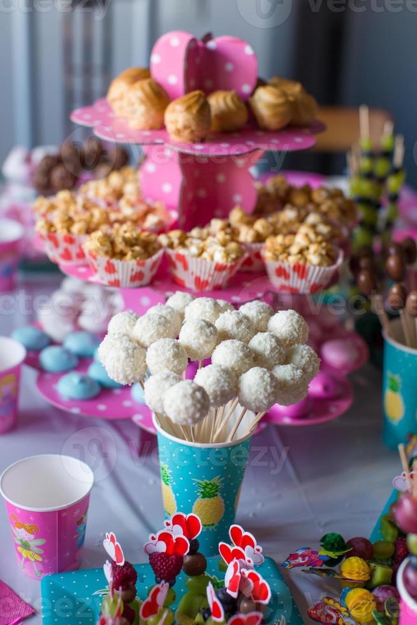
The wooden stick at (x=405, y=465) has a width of 0.3 centimetres.
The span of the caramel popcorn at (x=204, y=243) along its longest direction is 7.1 centimetres.
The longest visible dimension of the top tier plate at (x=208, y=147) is 20.7 centimetres.
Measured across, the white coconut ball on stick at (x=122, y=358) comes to 2.8 centimetres.
